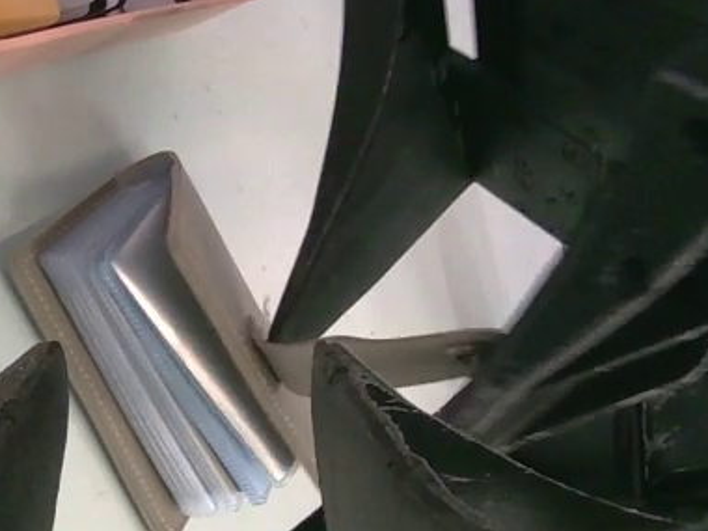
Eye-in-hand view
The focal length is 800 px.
The camera sees the point at <353, 448> at a depth of 10.7 centimeters.
Out of the point at <647, 466> and the point at <116, 157>, the one further from the camera is the point at <647, 466>.
The distance between the lens and the point at <442, 12> is 19.0 centimeters.
The distance from the point at <116, 157> to the point at <194, 496> is 11.2 centimeters.
The distance between the lens and the point at <75, 503> is 21.6 centimeters.
The distance between the lens and the point at <194, 496> is 23.8 centimeters.
